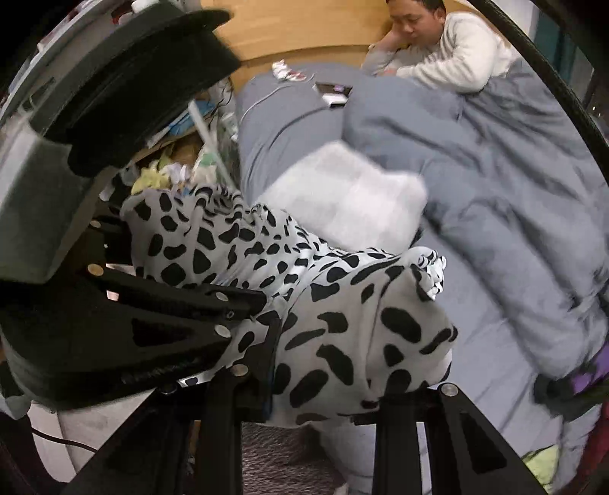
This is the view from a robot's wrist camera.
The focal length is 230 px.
Along the camera's viewing axis, the point at (234,211) is 14.4 centimeters out.
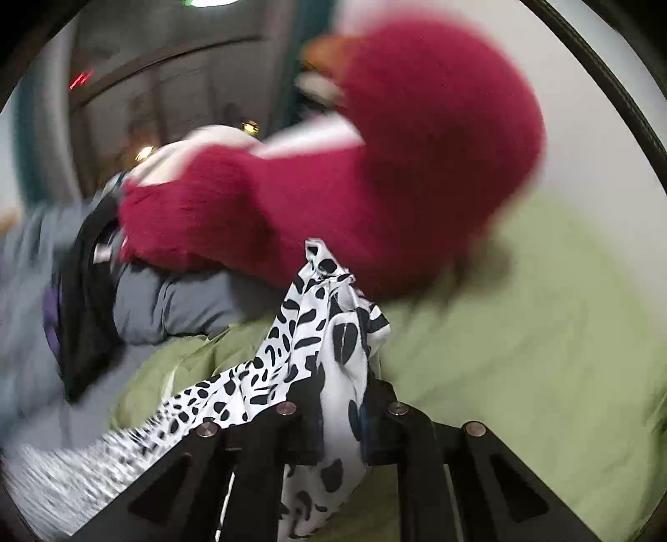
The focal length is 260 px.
Along the camera's viewing axis, the point at (149,329) is 34.2 centimeters out.
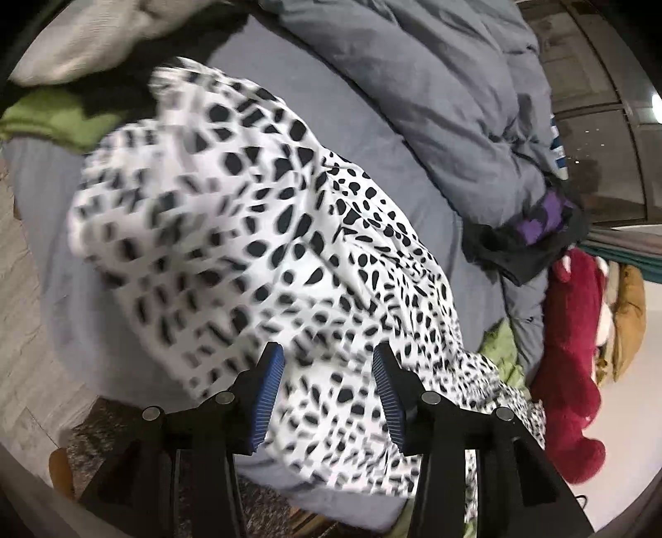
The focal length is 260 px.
Along the camera's viewing axis, the point at (308,472) is 16.9 centimeters out.
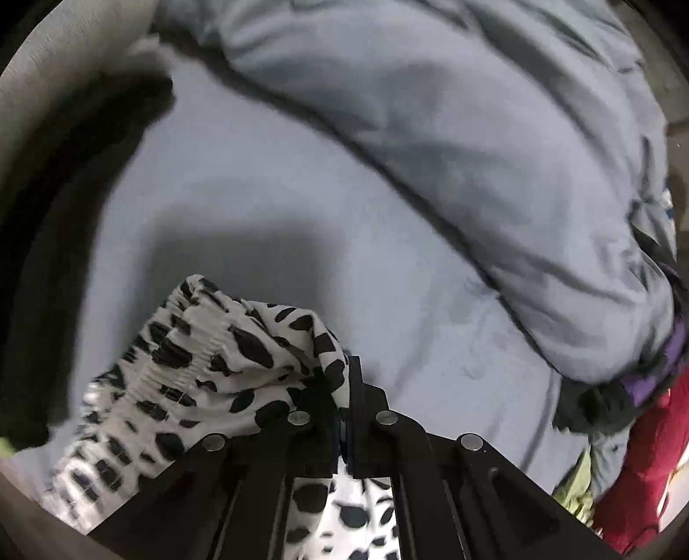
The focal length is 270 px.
Along the camera's viewing axis, the point at (205,133) is 11.8 centimeters out.
